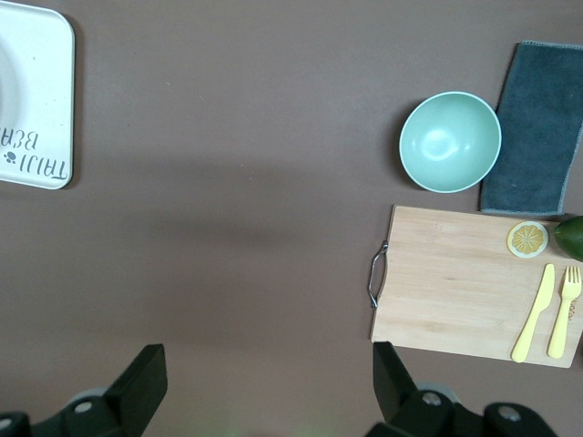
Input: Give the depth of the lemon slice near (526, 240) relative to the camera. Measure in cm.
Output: It's about 52.9 centimetres away.
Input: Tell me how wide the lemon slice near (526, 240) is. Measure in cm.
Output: Looks like 5.7 centimetres.
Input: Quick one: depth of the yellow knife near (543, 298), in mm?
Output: That's 549 millimetres.
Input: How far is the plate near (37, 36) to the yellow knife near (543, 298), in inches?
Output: roughly 34.3 inches
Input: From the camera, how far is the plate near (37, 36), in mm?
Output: 523 millimetres, roughly.
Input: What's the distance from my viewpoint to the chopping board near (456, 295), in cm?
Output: Close to 55.9 centimetres.
